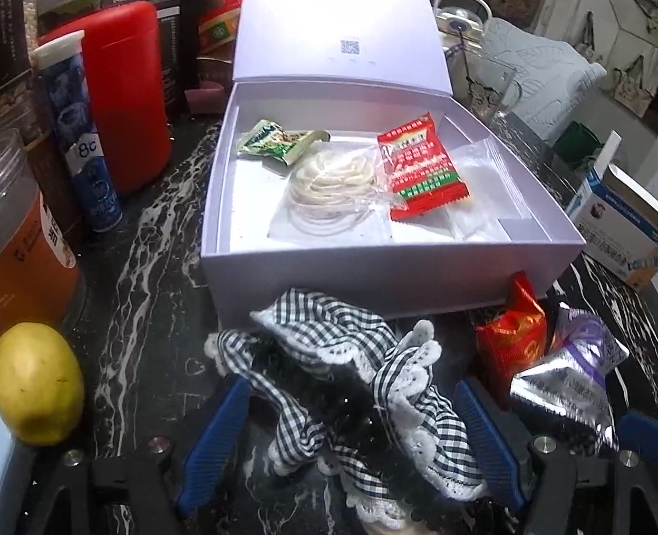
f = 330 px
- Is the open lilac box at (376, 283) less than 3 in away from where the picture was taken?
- No.
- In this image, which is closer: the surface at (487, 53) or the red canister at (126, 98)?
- The red canister at (126, 98) is closer to the camera.
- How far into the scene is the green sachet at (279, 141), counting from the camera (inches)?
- Estimated at 10.4 in.
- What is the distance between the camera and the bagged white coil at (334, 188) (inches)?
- Depth: 8.6 in.
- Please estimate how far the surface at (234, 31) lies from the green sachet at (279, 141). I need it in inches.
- roughly 5.9 in
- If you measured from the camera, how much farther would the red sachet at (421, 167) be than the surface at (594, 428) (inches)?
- 5.7 in, approximately.
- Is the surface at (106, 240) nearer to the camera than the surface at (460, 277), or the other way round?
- I'd say the surface at (460, 277).
